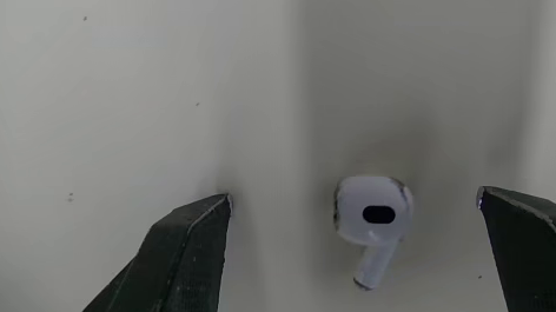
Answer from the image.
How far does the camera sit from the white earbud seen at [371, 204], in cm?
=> 9.8 centimeters.
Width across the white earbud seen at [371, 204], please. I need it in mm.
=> Approximately 14 millimeters.
